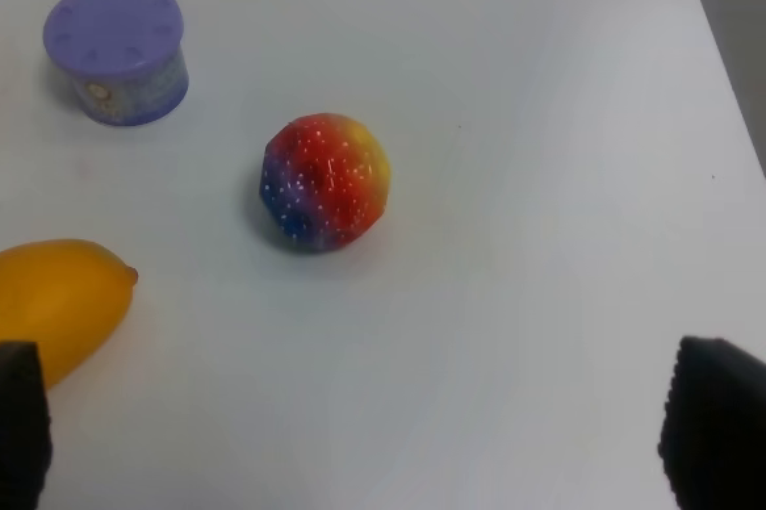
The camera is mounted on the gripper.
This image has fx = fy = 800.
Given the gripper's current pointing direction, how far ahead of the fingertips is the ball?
258 millimeters.
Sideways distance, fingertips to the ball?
Left: 5 millimeters.
